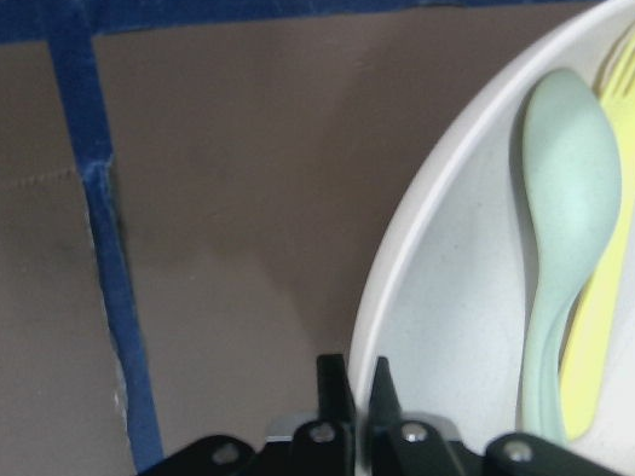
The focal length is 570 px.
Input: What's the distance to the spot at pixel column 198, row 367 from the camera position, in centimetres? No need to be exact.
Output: 19 centimetres.
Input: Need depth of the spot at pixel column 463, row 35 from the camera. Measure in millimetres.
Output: Looks like 186 millimetres.
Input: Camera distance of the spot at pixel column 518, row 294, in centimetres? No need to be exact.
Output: I'd say 19 centimetres.
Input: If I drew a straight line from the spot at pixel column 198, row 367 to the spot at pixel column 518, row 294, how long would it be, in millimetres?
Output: Straight line: 111 millimetres.
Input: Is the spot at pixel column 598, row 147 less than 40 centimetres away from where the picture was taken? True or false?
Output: true
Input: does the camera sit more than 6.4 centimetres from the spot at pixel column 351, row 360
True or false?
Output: true
